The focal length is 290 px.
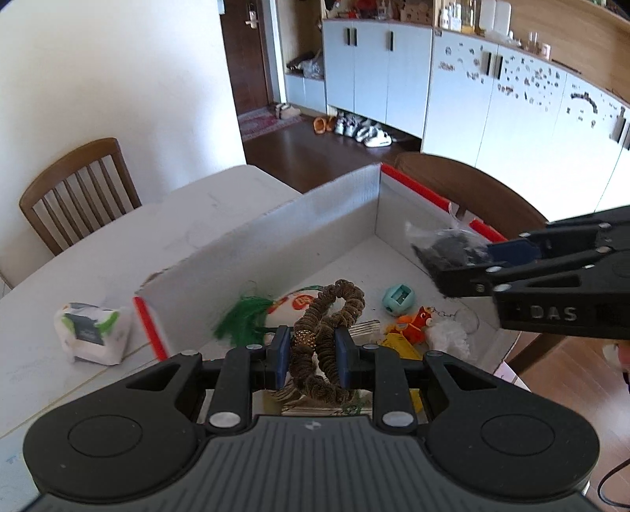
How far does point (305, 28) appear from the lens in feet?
7.41

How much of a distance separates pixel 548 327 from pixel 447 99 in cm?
186.9

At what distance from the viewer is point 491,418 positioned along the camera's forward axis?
5.2 cm

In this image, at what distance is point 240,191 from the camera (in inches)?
18.74

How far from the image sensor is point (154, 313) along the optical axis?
214 mm

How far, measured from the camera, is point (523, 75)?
0.99m

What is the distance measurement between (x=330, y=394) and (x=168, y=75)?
3.917 ft

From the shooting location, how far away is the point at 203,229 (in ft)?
1.36

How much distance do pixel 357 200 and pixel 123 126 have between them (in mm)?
1038

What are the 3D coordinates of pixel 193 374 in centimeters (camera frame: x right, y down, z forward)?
(-3.8, 3.6, 8.4)

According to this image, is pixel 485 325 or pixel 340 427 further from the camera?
pixel 485 325

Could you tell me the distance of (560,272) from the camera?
0.307ft

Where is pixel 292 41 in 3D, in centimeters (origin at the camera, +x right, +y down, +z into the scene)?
(-18.5, -217.6, 230.7)

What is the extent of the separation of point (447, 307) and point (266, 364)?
0.26m

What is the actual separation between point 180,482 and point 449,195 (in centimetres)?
55.2

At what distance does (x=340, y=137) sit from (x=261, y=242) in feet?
7.43

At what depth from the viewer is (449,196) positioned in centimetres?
48.8

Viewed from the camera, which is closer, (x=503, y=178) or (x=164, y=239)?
(x=164, y=239)

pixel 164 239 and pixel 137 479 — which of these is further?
pixel 164 239

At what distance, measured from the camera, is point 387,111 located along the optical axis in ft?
6.25

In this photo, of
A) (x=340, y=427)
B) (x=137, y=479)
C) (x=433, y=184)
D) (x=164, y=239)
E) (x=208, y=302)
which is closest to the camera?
(x=137, y=479)

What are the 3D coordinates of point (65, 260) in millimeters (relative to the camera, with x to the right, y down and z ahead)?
(-445, -2, 396)

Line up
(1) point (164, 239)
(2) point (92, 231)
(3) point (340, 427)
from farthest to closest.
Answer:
(2) point (92, 231) > (1) point (164, 239) > (3) point (340, 427)
